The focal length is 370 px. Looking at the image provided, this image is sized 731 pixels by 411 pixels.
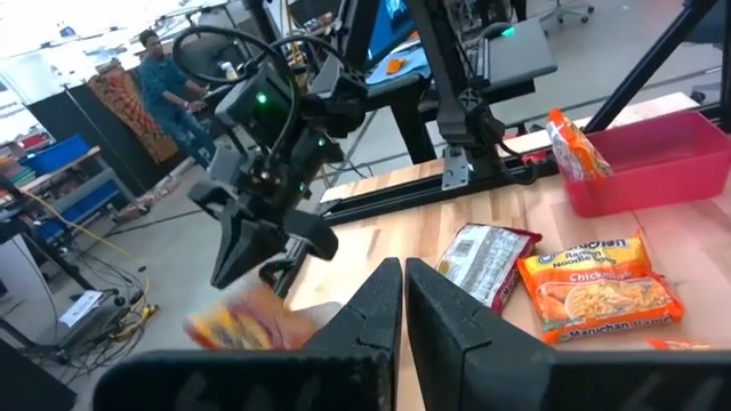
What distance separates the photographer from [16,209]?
2532 mm

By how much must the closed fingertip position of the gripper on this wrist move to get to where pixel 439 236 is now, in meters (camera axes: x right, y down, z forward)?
(0.107, 0.028, 0.504)

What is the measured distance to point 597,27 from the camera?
3.545 m

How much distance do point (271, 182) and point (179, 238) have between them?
3738 millimetres

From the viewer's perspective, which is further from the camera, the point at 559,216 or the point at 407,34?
the point at 407,34

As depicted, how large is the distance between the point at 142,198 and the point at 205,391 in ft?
18.985

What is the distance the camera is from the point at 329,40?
0.461 m

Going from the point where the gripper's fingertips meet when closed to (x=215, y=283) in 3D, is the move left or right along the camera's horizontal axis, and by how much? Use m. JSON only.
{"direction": "left", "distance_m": 0.167}

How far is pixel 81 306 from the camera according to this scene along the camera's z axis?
2.849m

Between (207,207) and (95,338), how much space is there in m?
2.943

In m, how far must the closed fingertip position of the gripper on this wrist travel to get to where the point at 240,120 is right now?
0.329

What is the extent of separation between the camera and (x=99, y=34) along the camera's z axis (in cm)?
494.5

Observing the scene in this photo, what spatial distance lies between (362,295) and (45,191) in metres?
4.934

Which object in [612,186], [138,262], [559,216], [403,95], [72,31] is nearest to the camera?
[612,186]

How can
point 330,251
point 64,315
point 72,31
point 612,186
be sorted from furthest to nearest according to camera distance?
point 72,31 > point 64,315 > point 612,186 > point 330,251

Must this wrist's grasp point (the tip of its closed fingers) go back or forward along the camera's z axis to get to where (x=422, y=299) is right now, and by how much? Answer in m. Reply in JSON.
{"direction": "back", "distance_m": 0.030}

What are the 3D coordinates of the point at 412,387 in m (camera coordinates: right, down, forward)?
(0.049, 0.199, 0.411)

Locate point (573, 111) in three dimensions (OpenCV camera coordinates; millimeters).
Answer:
(1360, -646, 2434)

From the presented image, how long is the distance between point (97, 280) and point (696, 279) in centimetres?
415.6

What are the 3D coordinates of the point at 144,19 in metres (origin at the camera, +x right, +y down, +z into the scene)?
(-3.186, -2.684, 5.201)

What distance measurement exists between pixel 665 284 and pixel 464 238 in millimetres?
229

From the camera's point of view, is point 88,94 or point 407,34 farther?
point 88,94

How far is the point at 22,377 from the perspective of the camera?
80.40 inches

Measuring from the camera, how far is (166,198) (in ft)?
16.897

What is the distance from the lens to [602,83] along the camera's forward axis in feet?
8.537

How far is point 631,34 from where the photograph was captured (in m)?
3.096
